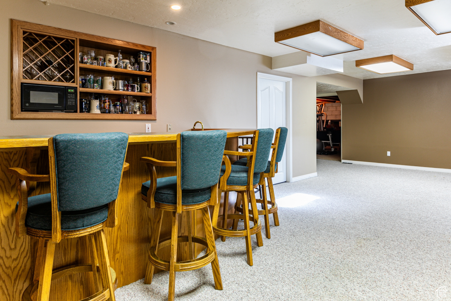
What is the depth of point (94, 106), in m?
2.963
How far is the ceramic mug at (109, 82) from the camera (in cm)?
304.5
